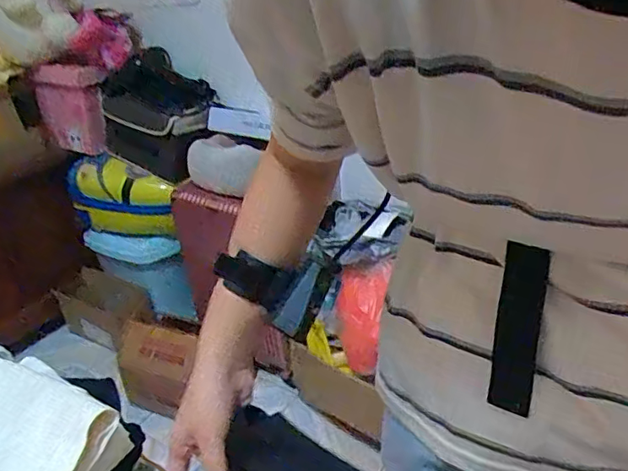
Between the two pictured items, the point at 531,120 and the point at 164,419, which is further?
the point at 164,419

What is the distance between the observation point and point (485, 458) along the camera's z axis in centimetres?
43.9

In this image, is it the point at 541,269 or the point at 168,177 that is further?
the point at 168,177

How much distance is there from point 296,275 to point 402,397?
0.148 m

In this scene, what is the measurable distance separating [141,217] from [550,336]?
133.5 cm

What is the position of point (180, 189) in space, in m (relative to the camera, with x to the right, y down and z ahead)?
(-0.348, -0.120, 1.429)

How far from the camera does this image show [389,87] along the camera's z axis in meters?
0.257

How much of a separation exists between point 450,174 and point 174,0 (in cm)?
140.0

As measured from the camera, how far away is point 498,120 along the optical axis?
0.804ft

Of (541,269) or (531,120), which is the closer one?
(531,120)

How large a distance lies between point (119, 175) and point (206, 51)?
451mm

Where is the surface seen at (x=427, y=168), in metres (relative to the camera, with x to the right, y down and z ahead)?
(0.060, -0.035, 0.290)

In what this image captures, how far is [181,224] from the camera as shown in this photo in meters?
1.456

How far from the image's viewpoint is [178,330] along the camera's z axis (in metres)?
1.470

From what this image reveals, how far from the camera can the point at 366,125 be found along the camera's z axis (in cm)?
27.9

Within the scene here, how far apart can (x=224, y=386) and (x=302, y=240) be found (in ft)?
0.477

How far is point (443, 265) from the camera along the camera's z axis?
45.0cm

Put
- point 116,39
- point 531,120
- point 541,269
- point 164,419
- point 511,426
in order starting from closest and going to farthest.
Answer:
point 531,120, point 541,269, point 511,426, point 164,419, point 116,39

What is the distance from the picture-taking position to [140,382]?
1.440 meters

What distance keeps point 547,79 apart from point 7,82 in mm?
1598

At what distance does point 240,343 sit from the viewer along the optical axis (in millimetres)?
485

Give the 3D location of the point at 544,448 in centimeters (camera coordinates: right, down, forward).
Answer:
(17.6, 16.3, 41.9)

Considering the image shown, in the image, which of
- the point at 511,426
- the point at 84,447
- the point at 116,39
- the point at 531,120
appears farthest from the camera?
the point at 116,39
